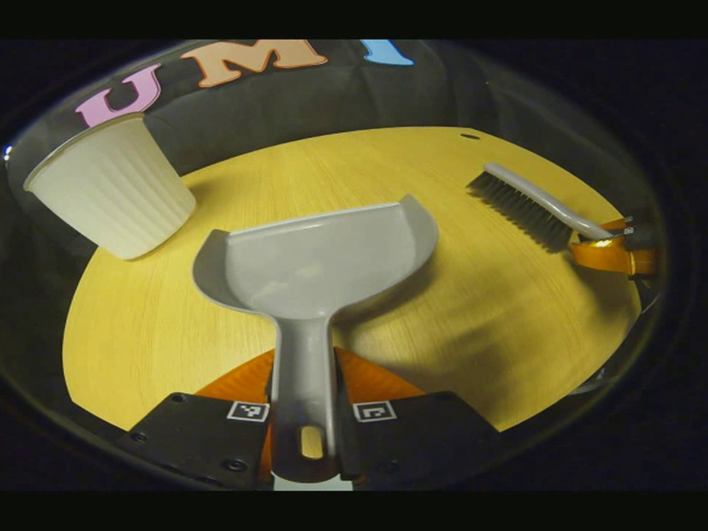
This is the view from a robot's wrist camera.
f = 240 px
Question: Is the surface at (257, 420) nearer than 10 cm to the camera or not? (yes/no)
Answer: yes

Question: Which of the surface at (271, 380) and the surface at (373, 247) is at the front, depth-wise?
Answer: The surface at (271, 380) is nearer.

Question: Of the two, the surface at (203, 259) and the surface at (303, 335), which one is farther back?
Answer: The farther one is the surface at (203, 259).

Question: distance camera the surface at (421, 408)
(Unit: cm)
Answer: Depth: 6.9 cm.

